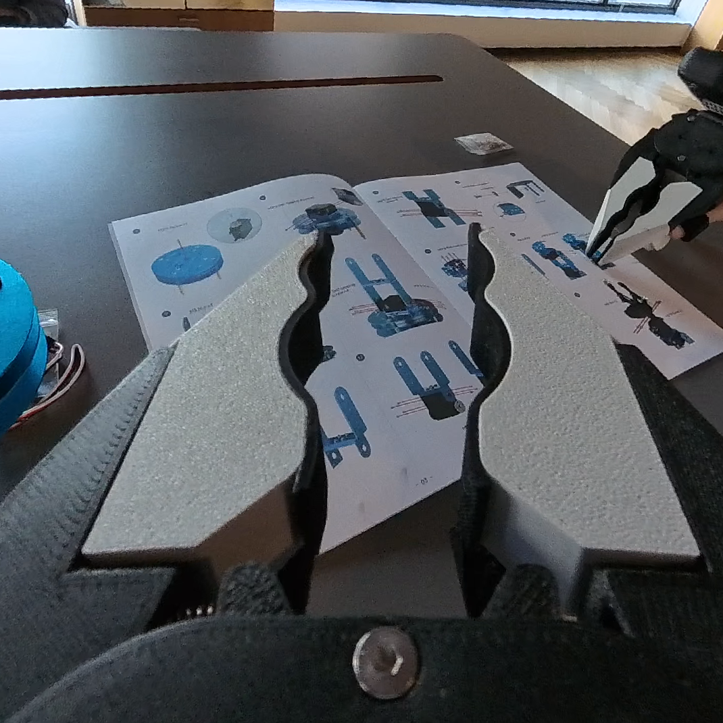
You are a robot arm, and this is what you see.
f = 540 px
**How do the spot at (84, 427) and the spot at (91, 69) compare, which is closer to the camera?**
spot at (84, 427)

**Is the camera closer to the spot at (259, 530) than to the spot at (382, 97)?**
yep

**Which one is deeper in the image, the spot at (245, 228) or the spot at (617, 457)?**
spot at (245, 228)

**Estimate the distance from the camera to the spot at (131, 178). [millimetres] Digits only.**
447

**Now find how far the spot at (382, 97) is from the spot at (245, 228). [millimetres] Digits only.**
332

